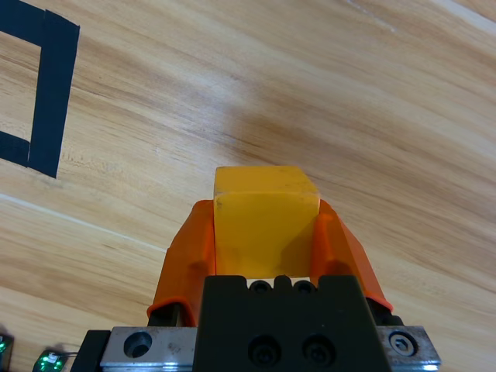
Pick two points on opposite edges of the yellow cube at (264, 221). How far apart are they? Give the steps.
Actual size ≈ 4.0 cm
Edge pixels: (215, 223), (313, 221)
Size in the image = √((313 − 215)² + (223 − 221)²) = 98 px
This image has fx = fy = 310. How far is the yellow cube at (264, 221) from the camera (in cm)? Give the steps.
Distance from the camera = focal length × actual size / size in the image = 310 × 4.0 / 98 = 12.7 cm
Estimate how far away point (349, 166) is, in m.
0.20
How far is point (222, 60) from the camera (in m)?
0.18
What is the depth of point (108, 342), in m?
0.08
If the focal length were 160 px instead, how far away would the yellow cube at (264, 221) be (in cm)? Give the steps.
Distance from the camera = focal length × actual size / size in the image = 160 × 4.0 / 98 = 6.5 cm
